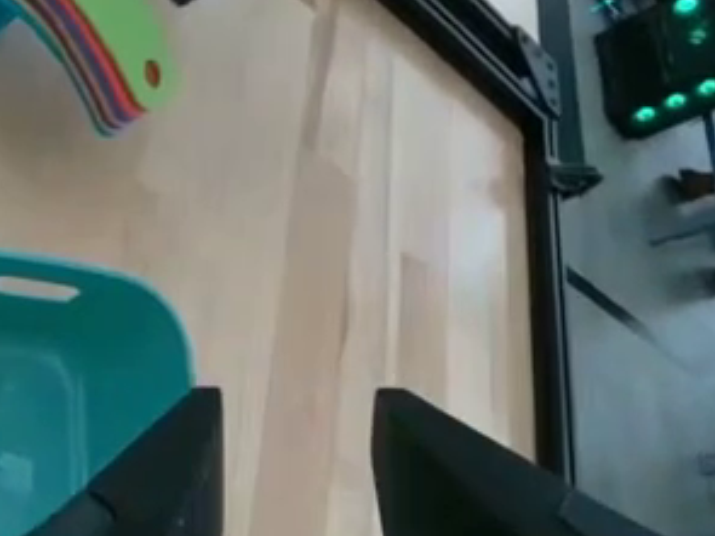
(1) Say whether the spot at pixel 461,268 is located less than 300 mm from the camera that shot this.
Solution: No
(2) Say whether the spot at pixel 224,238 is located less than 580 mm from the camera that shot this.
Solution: Yes
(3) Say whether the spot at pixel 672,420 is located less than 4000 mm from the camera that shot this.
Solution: Yes
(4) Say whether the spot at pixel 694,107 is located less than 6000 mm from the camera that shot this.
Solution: Yes
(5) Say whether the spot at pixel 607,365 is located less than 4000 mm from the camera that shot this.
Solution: Yes
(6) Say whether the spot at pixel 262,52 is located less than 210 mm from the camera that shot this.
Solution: No
